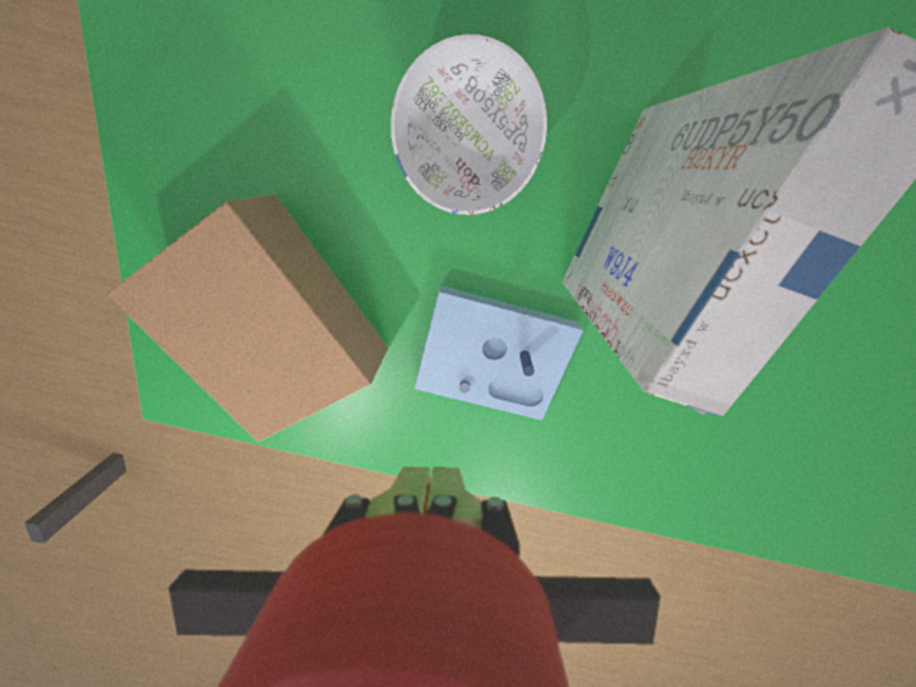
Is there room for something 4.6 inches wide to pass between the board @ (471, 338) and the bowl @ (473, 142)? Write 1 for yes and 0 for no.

0

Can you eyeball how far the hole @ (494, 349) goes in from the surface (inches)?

0.3

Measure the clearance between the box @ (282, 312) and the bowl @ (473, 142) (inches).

3.9

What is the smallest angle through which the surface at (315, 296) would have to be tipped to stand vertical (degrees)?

0

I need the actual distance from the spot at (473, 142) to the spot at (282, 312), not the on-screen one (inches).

6.9

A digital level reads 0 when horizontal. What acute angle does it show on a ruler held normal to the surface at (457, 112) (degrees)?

90

